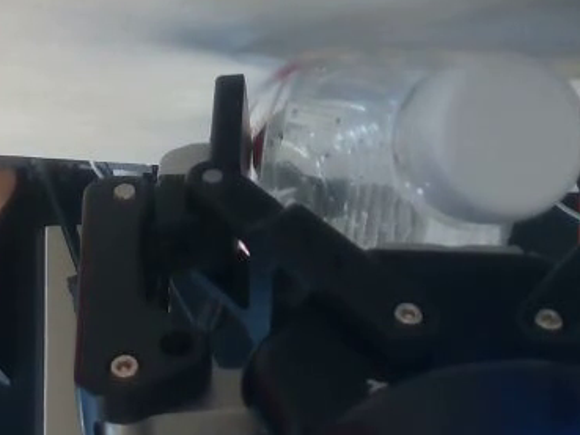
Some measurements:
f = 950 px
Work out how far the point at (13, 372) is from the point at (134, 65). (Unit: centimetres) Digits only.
340.0
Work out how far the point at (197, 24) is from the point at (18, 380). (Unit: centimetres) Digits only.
343.8
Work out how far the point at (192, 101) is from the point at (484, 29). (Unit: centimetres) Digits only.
15.3
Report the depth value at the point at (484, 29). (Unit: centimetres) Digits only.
20.8
